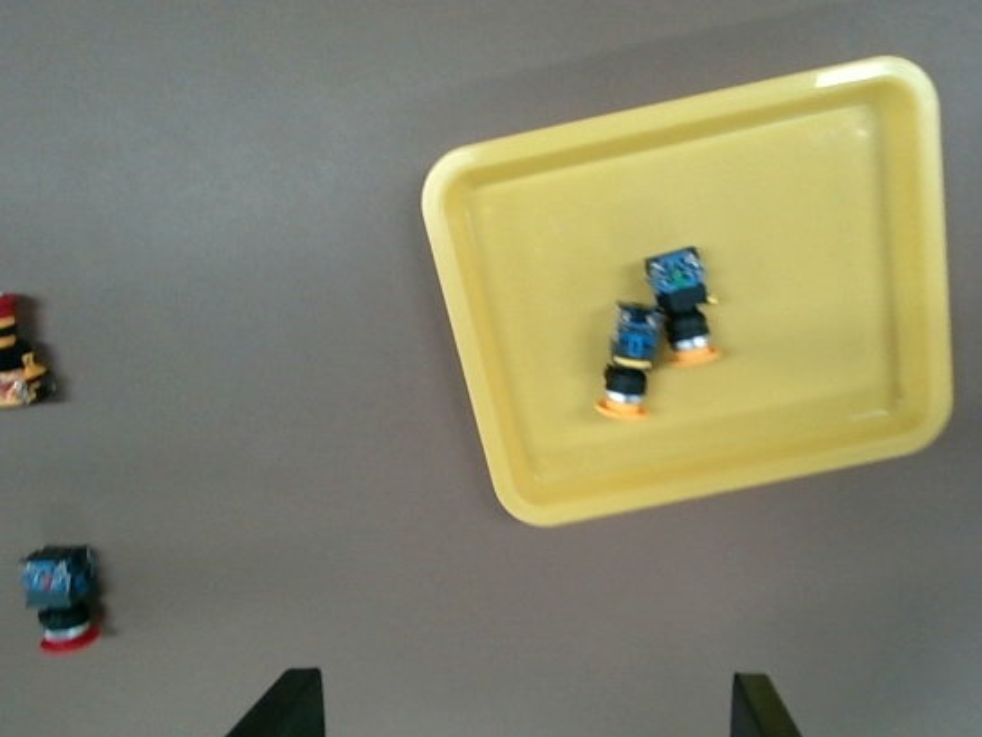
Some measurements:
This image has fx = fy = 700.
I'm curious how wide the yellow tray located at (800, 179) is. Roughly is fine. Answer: 0.33 m
